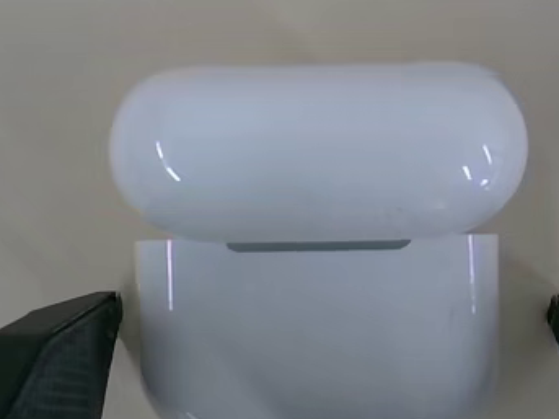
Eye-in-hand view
Report the depth value at the white case located at [313, 260]. [m] Answer: about 0.086 m
Compute the depth of point [228, 370] in camera coordinates. [m] Answer: about 0.085 m
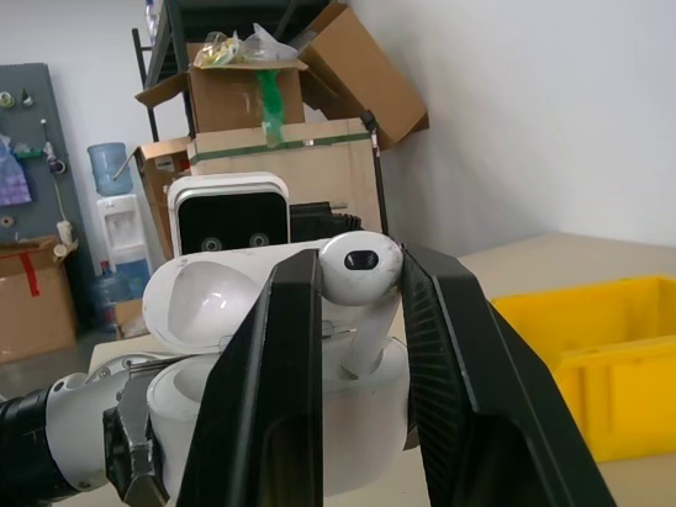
Report the depth value at point [360, 473]. [m] Answer: about 0.100 m
Compute the depth of point [199, 140] in camera coordinates. [m] Answer: about 1.035 m
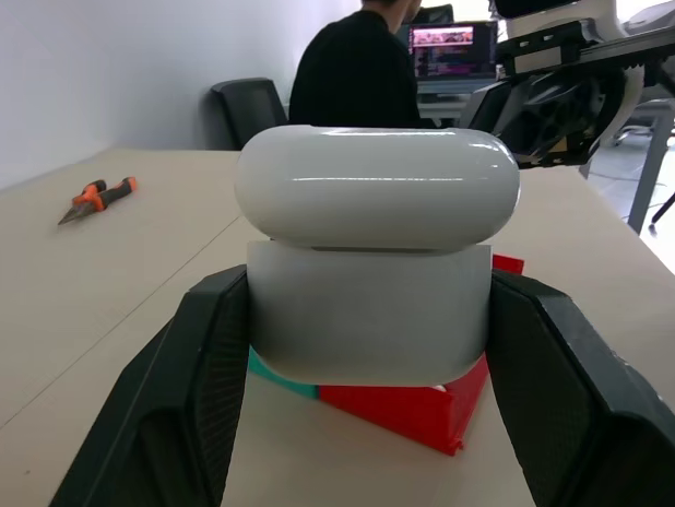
Report the depth value at point [355, 266]. [m] Answer: about 0.084 m
Compute the depth of the case located at [369, 273] in camera coordinates. [m] Answer: about 0.084 m
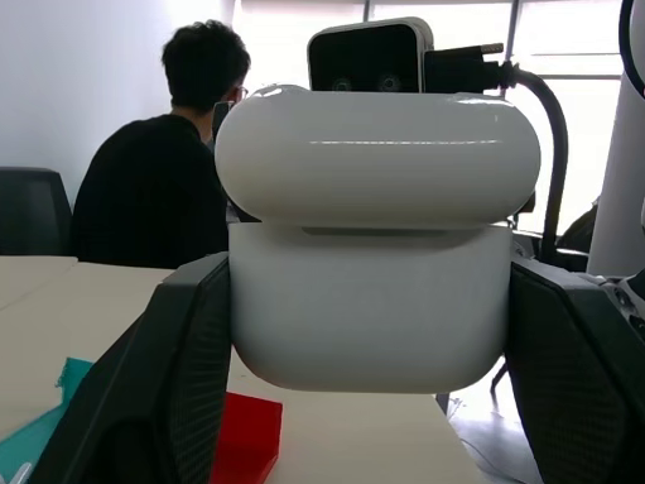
Report the depth value at the case located at [370, 314]. [m] Answer: about 0.085 m
Compute the depth of point [402, 240] in camera coordinates. [m] Answer: about 0.085 m
